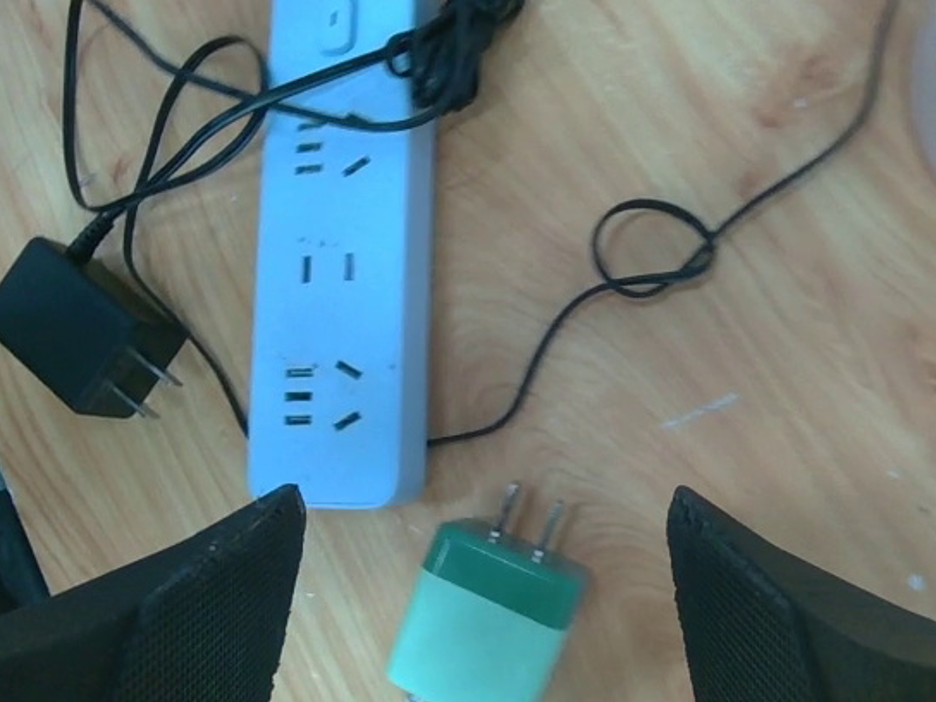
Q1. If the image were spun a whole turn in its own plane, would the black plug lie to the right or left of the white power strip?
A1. left

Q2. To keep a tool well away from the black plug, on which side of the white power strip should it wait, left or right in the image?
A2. right

